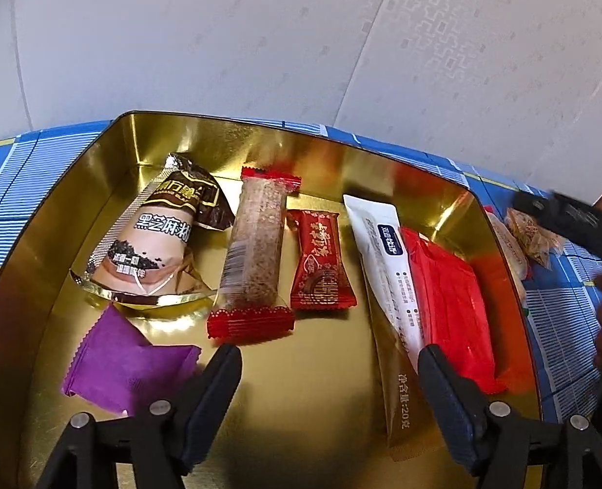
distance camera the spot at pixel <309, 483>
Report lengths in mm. 109 millimetres.
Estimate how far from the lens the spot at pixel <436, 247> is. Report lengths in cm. 19.1 centimetres.
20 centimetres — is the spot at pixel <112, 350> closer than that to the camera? Yes.
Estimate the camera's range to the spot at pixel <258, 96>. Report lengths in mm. 288 millimetres.
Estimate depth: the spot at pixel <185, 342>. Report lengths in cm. 14.3 centimetres.
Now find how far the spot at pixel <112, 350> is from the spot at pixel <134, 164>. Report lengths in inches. 5.9 inches.
